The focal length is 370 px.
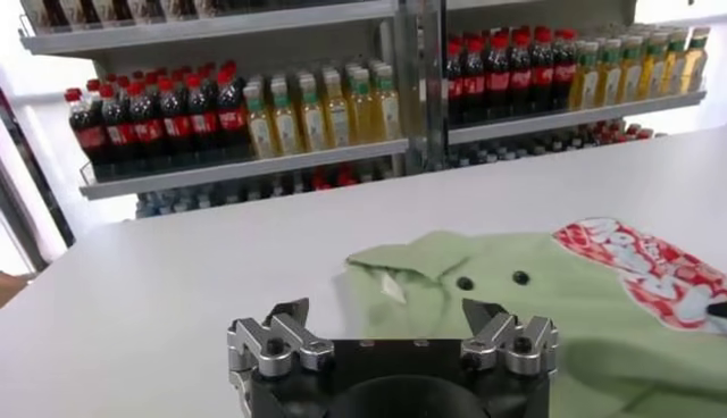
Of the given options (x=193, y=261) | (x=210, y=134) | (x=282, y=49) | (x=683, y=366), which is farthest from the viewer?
(x=282, y=49)

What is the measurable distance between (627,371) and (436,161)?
2.644 ft

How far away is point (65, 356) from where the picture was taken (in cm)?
32.5

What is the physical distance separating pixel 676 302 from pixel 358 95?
2.927 ft

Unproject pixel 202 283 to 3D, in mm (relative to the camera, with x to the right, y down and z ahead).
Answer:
(-180, 77, 407)

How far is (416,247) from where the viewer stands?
15.42 inches

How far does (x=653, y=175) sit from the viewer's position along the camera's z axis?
544 millimetres

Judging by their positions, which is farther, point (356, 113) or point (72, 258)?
point (356, 113)

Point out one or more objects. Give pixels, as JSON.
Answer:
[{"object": "shirt", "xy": [511, 301]}]

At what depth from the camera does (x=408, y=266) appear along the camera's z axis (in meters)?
0.361

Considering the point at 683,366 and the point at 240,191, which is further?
the point at 240,191

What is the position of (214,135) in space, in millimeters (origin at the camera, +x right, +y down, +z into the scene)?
(-414, -208, 1006)

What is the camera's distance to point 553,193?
0.523m

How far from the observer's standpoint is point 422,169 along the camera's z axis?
3.428 ft

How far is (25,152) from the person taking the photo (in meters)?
0.846

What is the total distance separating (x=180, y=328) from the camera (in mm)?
345

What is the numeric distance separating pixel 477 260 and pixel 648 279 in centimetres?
13.9

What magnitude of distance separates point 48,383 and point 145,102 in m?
0.834
